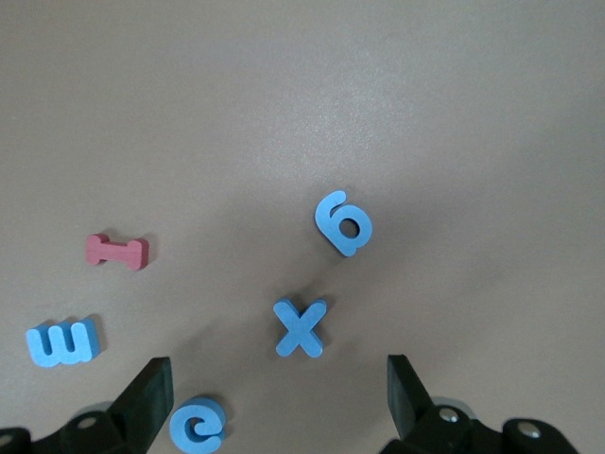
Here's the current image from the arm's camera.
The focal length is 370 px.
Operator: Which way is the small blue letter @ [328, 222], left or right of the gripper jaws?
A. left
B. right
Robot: B
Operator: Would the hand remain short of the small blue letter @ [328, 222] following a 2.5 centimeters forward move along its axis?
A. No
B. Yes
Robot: B
